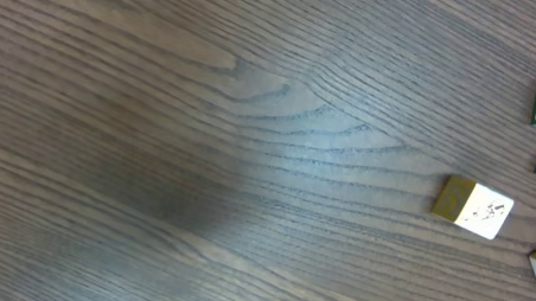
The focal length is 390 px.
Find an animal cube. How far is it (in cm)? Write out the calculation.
Pixel: (471, 205)
Endpoints: (462, 227), (483, 186)
Span in pixels = √((483 − 462)² + (227 − 186)²) = 46 px
Actual span ≈ 3.0 cm
Depth = focal length × actual span ÷ span in pixels = 390 × 3.0 ÷ 46 = 25.4 cm
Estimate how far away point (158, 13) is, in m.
0.247
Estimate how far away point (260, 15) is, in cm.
25.1
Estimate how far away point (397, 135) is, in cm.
27.1
